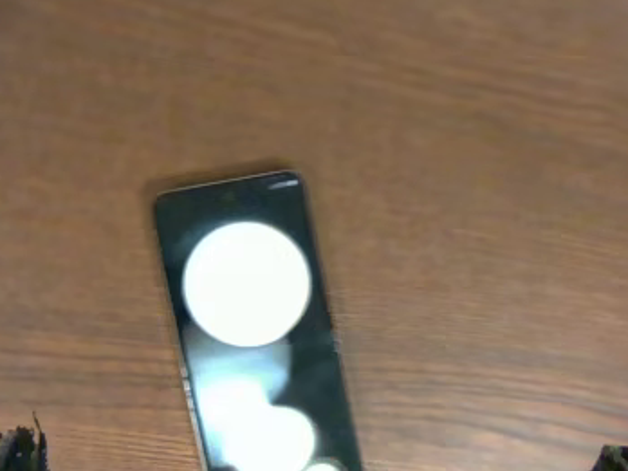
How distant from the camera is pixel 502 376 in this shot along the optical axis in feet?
0.963

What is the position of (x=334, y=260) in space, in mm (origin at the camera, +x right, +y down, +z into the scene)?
(10, 13, 284)

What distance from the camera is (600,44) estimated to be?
1.048ft

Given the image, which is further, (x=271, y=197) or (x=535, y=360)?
(x=535, y=360)

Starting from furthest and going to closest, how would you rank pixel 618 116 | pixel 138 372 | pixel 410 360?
1. pixel 618 116
2. pixel 410 360
3. pixel 138 372

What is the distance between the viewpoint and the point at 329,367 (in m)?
0.274

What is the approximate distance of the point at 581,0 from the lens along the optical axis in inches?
12.57

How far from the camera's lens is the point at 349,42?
0.965ft

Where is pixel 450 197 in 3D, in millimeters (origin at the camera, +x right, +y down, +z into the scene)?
(69, -19, 297)

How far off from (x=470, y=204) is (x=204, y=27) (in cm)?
15.5

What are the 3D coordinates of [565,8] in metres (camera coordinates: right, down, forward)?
(0.136, -0.122, 0.317)

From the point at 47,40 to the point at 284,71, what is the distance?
107 mm

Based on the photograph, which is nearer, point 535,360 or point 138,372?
point 138,372

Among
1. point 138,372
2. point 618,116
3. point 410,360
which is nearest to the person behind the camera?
point 138,372

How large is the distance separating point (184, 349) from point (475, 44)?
0.211 meters

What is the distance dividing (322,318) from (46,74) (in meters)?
0.166

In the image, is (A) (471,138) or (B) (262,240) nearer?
(B) (262,240)

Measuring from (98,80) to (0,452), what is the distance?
0.721 feet

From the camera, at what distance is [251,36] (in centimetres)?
28.6

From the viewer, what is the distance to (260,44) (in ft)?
0.940

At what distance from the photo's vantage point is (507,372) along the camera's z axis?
29.4 cm

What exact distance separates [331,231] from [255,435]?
10.2 centimetres

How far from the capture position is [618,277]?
310 millimetres
